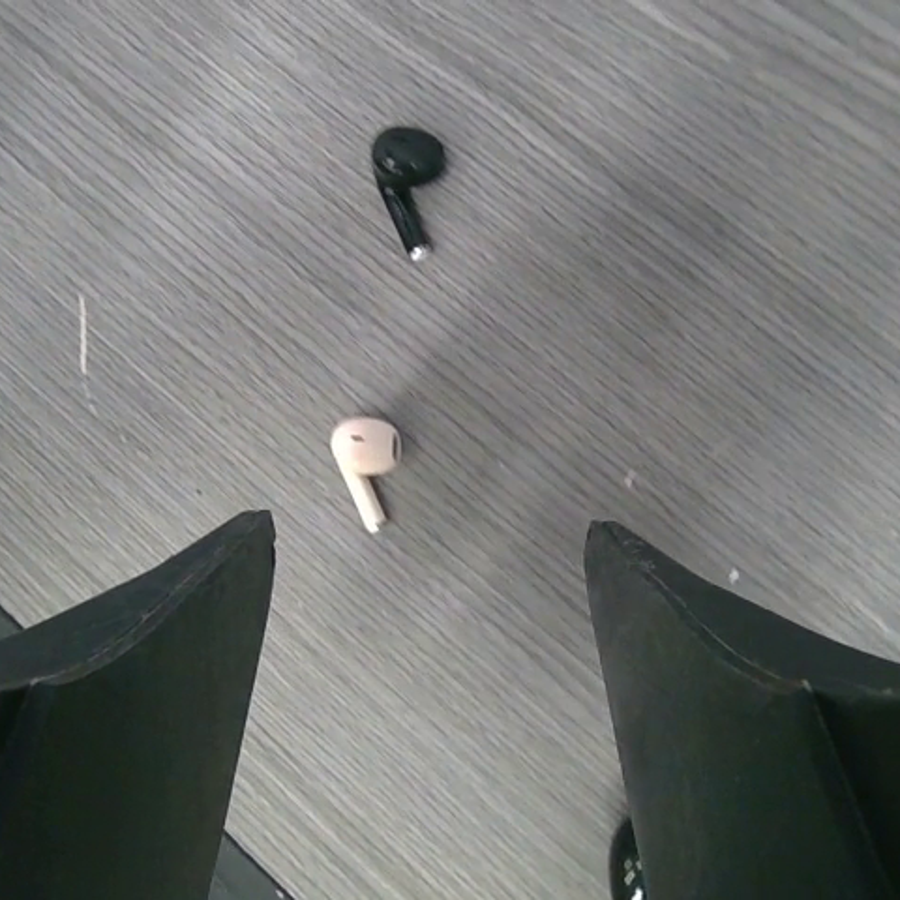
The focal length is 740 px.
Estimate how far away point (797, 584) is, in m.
0.175
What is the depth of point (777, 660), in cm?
7.6
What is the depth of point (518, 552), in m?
0.195
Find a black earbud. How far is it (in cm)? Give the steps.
Location: (405, 154)
Edges: (407, 128), (407, 254)
Apparent span = 254 - 128 = 126 px
Real span ≈ 3.0 cm
Distance = focal length · real span / apparent span = 740 · 3.0 / 126 = 17.6 cm
